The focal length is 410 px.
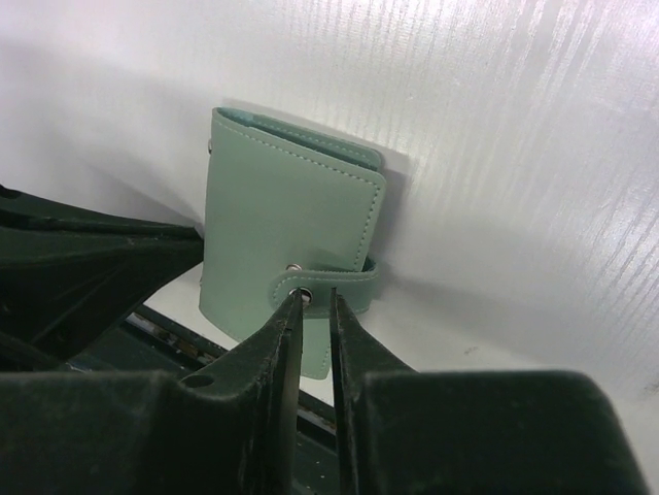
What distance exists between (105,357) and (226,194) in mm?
202

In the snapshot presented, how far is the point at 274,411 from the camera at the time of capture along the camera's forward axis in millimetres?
78

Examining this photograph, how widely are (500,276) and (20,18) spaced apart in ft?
0.863

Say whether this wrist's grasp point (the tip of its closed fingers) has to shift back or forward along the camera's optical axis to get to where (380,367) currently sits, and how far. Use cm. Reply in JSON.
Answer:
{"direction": "back", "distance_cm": 6.8}

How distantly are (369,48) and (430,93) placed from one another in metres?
0.027

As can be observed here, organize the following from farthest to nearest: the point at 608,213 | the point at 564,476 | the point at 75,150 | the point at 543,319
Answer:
1. the point at 75,150
2. the point at 543,319
3. the point at 608,213
4. the point at 564,476

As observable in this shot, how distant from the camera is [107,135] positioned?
20.9 centimetres

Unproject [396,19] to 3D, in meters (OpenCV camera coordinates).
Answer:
(0.021, -0.076, 0.132)

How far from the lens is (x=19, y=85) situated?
8.86 inches

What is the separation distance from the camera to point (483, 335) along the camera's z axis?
160 mm

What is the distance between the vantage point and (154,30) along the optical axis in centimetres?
17.4

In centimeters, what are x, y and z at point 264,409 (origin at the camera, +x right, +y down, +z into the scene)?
(-1.1, 2.7, 6.7)

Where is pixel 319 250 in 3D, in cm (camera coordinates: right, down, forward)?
(-0.5, 0.0, 15.7)

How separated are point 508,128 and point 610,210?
0.041 meters

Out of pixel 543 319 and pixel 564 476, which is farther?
pixel 543 319

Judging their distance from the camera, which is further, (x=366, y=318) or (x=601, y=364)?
(x=366, y=318)

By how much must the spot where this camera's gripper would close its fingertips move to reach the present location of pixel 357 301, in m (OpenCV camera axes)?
(0.016, 0.001, 0.011)

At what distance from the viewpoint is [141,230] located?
0.182 metres

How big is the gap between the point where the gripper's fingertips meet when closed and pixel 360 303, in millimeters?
21

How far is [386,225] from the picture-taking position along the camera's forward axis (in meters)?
0.160

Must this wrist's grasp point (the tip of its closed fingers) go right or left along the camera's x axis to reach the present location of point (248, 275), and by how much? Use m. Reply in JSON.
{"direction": "left", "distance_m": 0.031}

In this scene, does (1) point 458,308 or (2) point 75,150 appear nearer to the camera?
(1) point 458,308

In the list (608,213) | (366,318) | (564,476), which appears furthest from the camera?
(366,318)

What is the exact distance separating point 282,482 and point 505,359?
106 mm

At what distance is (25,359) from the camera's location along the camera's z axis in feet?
0.538

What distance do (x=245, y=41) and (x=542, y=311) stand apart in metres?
0.152

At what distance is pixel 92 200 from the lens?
0.766 feet
